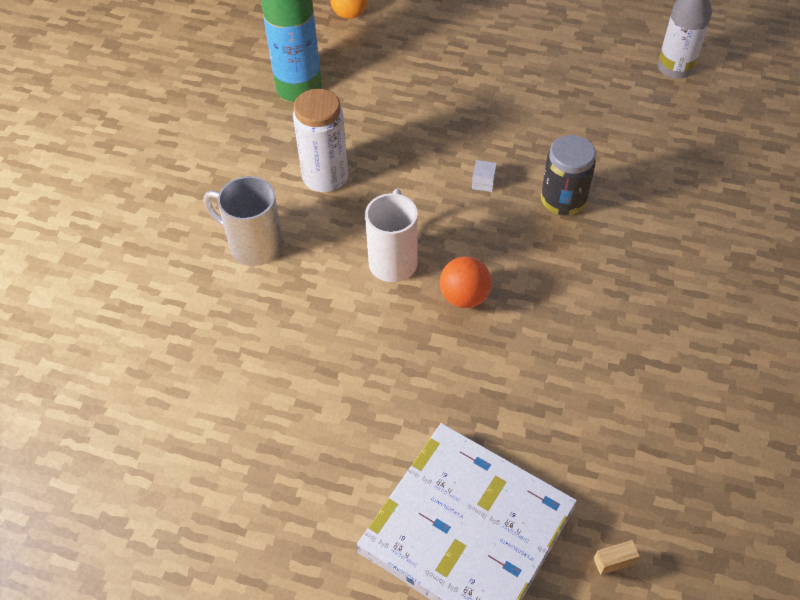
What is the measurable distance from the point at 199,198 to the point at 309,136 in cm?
21.3

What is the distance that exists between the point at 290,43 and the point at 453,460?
2.253ft

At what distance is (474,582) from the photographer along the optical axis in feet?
3.386

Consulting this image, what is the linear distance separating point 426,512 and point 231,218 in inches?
18.27

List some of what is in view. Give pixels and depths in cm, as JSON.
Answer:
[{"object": "ball", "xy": [465, 282], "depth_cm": 122.2}, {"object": "mug", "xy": [392, 247], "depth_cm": 123.7}]

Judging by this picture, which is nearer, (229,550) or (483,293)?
(229,550)

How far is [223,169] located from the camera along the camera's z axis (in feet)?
4.679

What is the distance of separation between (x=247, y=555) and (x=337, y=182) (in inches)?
22.14

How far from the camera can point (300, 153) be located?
1.346m

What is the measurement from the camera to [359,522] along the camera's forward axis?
3.623 ft

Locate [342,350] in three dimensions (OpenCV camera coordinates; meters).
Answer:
(-0.076, 0.067, 1.240)

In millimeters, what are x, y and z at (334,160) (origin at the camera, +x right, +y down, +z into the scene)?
(-94, -200, 1342)

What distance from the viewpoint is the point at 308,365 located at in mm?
1227

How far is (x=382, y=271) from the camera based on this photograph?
4.218ft

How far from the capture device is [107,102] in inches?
59.57

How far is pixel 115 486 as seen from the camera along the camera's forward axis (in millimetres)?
1135

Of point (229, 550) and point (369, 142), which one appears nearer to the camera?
point (229, 550)

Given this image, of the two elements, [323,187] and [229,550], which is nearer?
[229,550]
